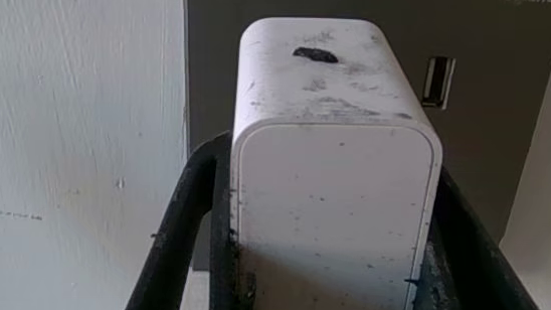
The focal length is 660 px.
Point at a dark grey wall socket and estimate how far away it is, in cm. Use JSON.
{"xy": [469, 15], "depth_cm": 16.4}
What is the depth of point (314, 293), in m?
0.105
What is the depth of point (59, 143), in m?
0.189
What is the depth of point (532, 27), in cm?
16.6
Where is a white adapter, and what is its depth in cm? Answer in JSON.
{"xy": [334, 156], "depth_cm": 9.4}
